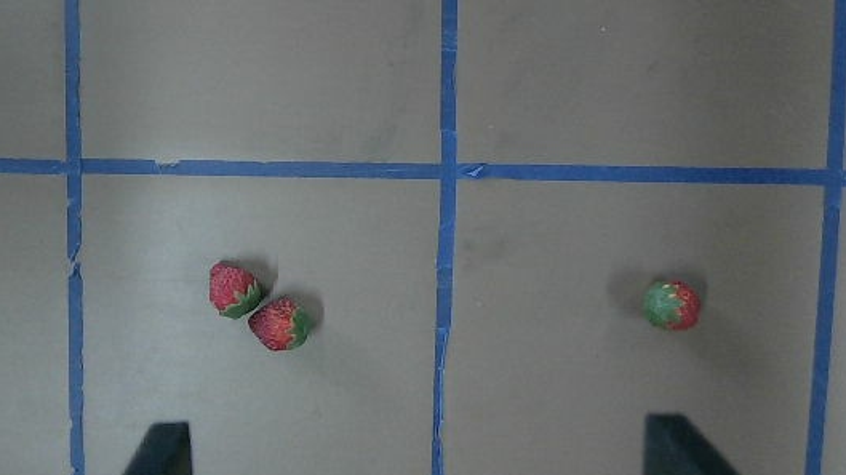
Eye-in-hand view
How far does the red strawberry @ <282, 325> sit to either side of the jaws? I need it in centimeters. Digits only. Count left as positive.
+6.1
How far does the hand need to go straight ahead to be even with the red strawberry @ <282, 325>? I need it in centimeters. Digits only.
29.0
